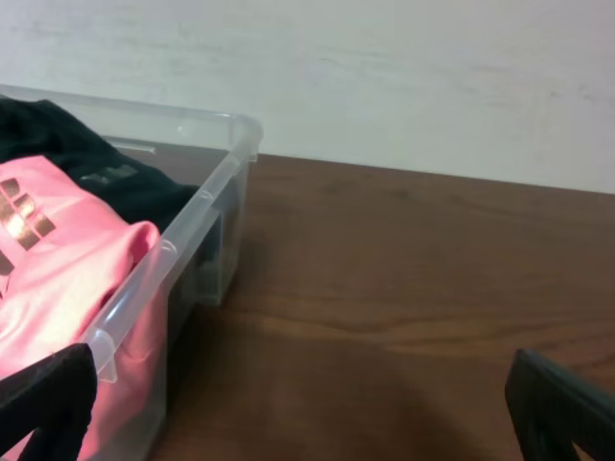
Sideways adjustment for the container near (197, 145)? Report lengths in inches. No need to be exact. Digits only. Count right as positive.
=> -4
Sideways adjustment for the pink cloth near (1, 288)? Report lengths in inches. No need to be exact. Digits only. Count right as positive.
=> -5
Forward gap along the tool axis between gripper tips and the container near (197, 145)? Report lengths in inches. No need to be exact. Digits only.
=> 11
